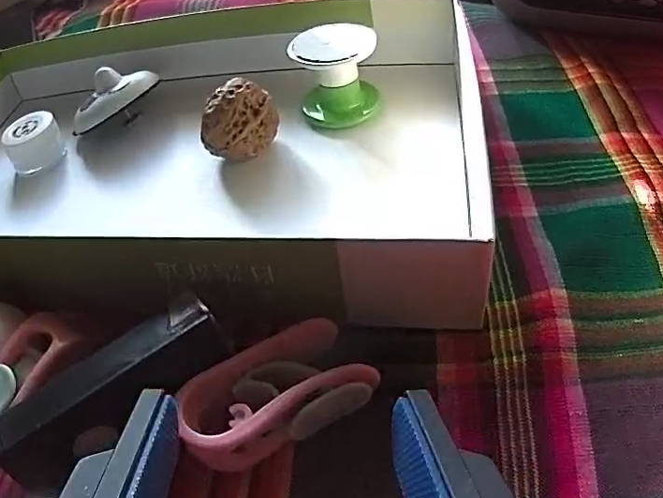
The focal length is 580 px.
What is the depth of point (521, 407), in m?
0.13
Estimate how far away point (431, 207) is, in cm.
18.5
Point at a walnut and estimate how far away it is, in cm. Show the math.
Location: (239, 123)
Endpoints: (222, 157), (258, 85)
Size in the image = sqrt((258 - 222)^2 + (157 - 85)^2) = 80 px
Physical size ≈ 3.0 cm
Depth = focal length * physical size / size in the image = 580 * 3.0 / 80 = 21.8 cm
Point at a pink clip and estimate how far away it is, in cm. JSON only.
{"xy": [255, 432], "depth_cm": 12.7}
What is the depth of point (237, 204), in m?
0.20
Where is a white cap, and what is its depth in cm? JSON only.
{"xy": [31, 144], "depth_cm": 23.4}
